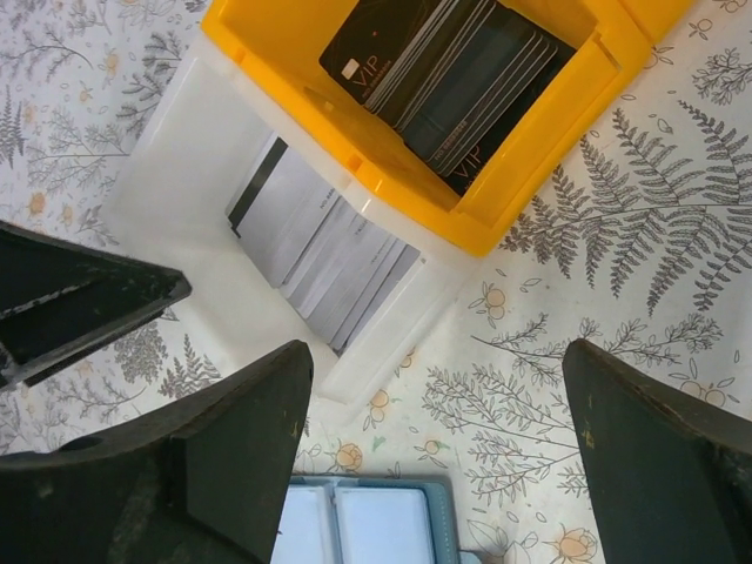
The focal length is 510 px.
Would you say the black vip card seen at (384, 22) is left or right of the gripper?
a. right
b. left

b.

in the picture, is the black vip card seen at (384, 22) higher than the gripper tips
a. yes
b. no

a.

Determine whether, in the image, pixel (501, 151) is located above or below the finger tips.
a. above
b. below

a.

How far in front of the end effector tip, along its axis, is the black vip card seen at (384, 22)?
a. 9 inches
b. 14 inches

a.

